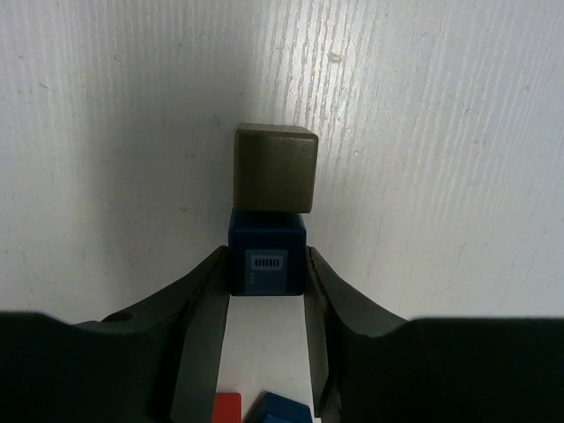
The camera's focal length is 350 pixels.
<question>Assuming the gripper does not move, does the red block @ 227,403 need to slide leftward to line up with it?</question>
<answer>no</answer>
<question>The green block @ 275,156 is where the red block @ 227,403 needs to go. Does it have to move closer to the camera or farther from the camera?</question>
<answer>closer</answer>
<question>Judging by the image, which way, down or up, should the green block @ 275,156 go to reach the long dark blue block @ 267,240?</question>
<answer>down</answer>
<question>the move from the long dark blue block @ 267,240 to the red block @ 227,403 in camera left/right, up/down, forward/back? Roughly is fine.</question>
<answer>left 0.02 meters, down 0.09 meters, forward 0.05 meters</answer>
